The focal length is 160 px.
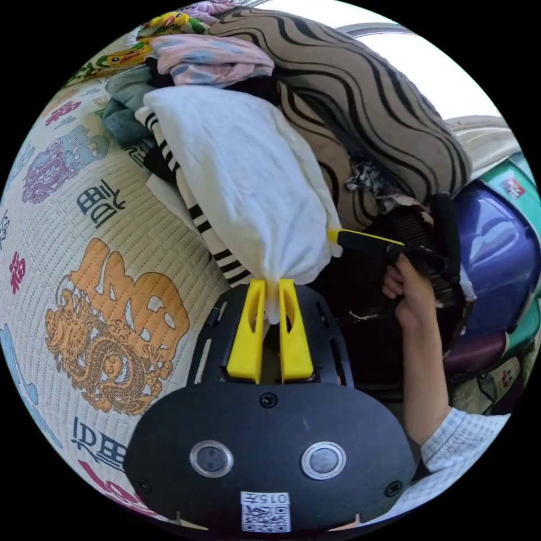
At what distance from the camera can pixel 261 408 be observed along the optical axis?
0.043 m

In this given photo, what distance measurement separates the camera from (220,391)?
4.7cm

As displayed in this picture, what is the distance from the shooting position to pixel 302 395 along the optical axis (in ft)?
0.154

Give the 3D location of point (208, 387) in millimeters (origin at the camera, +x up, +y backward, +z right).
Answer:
(-42, -48, -25)

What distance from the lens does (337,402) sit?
4.3 cm

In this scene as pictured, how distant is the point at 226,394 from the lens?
4.7cm

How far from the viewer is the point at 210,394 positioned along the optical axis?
4.6 centimetres

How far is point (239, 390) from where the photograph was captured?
48 mm

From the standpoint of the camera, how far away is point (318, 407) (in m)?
0.043

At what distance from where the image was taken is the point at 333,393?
46 millimetres
